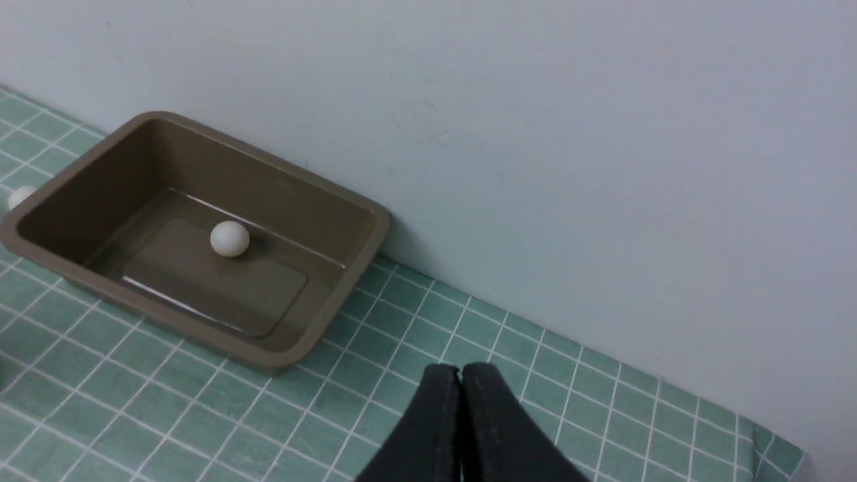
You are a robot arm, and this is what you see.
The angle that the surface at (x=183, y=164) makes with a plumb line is 3°.
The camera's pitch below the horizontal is 47°.
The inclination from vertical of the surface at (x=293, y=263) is 90°.
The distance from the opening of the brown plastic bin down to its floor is 9.4 cm.
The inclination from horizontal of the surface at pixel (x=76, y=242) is 76°.
